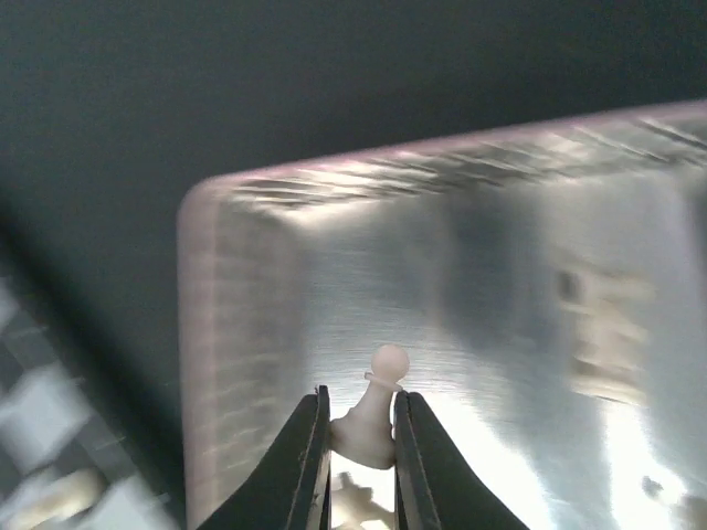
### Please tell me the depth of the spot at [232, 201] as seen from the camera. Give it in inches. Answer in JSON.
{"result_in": 6.5}

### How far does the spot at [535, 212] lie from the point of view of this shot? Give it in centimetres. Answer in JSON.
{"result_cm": 15.0}

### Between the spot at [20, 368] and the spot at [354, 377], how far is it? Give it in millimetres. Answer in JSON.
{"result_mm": 153}

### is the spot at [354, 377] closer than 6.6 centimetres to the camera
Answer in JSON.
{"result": false}

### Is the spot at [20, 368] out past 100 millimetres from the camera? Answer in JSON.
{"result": true}

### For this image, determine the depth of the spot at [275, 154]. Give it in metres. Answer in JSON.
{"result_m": 0.182}

